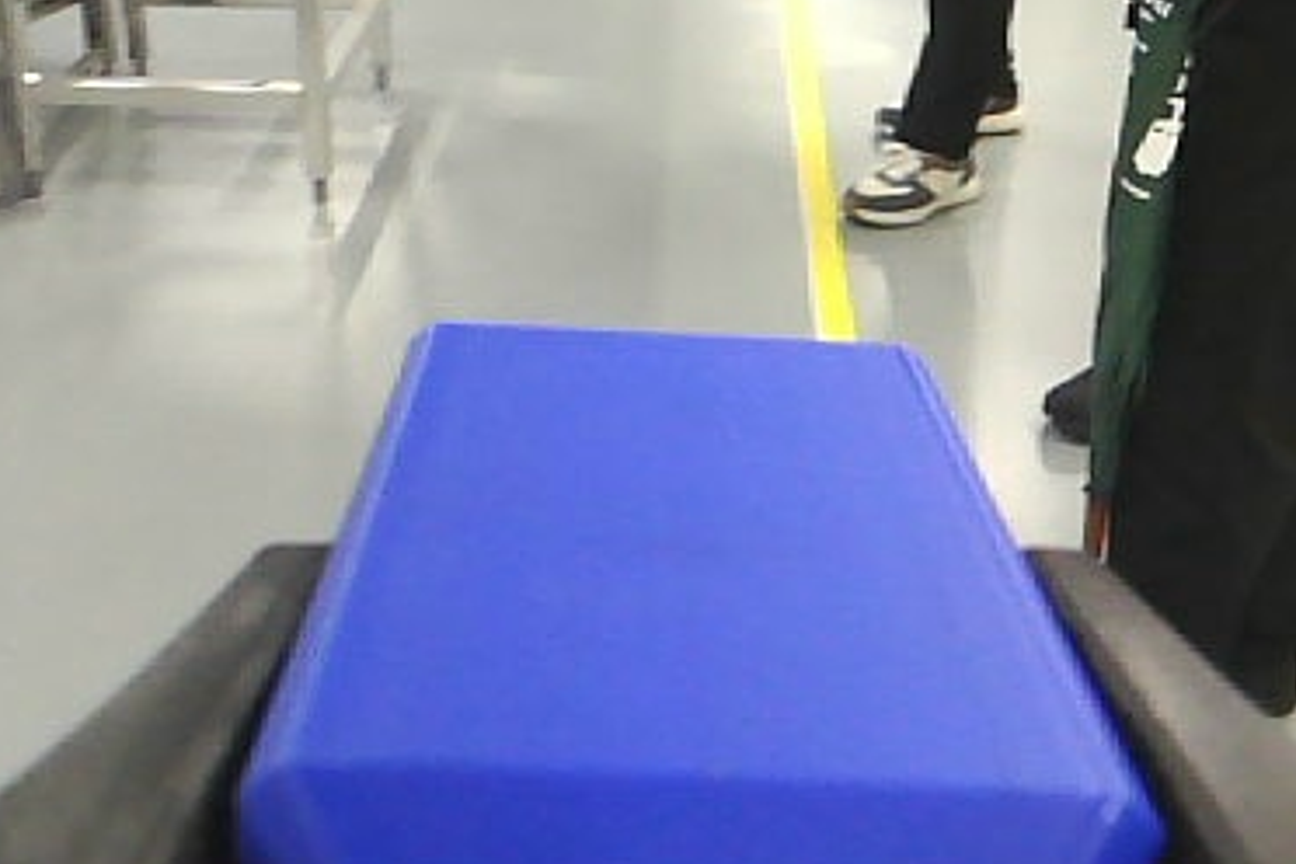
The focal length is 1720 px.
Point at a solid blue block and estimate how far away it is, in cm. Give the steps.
Location: (691, 796)
Endpoints: (263, 729), (1113, 729)
Size in pixels = 1113 − 263 = 850 px
True size ≈ 4.3 cm
Distance = focal length × true size ÷ size in pixels = 1720 × 4.3 ÷ 850 = 8.7 cm
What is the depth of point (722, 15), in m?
3.777
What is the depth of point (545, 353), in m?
0.124
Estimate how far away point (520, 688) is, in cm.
8.9
